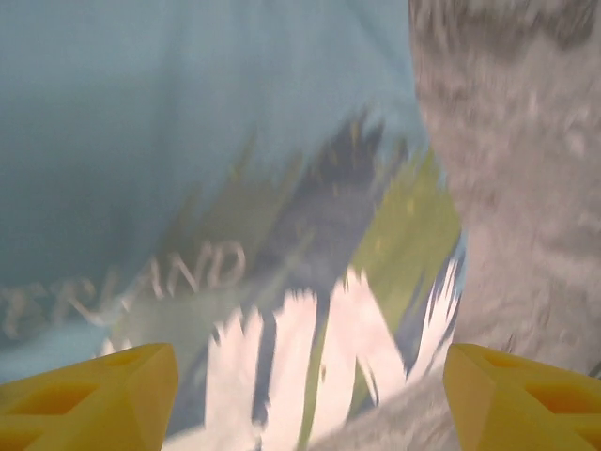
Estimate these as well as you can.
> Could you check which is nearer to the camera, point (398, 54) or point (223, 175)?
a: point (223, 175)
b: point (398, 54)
a
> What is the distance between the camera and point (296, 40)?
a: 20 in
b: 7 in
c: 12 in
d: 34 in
b
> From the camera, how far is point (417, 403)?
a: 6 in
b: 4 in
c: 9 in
c
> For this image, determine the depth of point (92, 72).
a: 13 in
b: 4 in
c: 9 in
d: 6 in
d
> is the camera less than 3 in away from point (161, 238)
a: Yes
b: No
b
